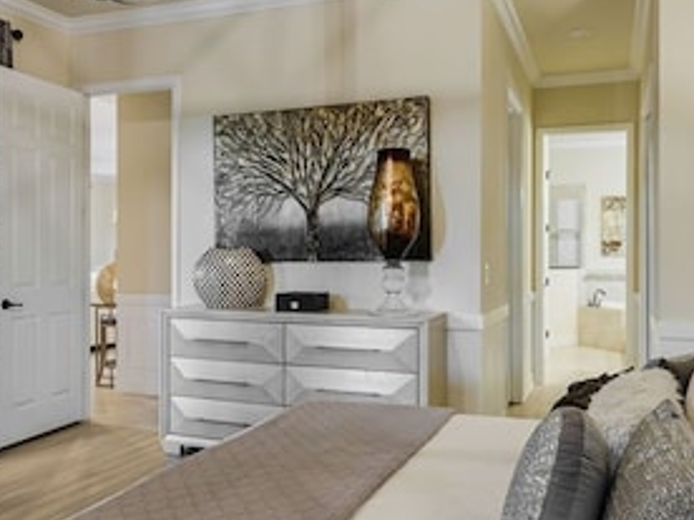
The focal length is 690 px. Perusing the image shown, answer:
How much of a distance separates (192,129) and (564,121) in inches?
132

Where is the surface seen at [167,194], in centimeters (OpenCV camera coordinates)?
(-145, -52, 557)

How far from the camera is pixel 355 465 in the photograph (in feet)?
5.88

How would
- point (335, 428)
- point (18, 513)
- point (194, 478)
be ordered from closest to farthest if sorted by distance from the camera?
point (194, 478) → point (335, 428) → point (18, 513)

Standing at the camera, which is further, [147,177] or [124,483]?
[147,177]

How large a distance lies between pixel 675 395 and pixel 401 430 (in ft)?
2.86

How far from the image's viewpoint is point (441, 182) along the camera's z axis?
3.90m

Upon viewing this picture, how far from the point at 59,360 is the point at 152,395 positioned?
1.19 m

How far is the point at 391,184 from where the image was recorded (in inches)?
147

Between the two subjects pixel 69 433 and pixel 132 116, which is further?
pixel 132 116

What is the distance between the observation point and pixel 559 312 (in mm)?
8392

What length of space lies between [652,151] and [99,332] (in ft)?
16.1

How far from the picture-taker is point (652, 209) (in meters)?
3.88

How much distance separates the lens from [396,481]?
1.73m

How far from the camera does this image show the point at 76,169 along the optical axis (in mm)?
4576

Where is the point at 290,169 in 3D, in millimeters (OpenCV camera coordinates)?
(-337, -535, 4109)

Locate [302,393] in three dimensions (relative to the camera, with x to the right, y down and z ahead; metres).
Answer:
(-0.23, 0.70, 3.61)

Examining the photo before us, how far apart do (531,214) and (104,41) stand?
3.72 metres

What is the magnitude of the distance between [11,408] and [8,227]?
106cm

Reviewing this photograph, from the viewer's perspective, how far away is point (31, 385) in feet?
13.8

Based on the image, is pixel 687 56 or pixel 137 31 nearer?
pixel 687 56

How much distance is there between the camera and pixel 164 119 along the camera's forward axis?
5602 mm

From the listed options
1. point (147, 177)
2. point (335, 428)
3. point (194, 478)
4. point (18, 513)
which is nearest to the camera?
point (194, 478)
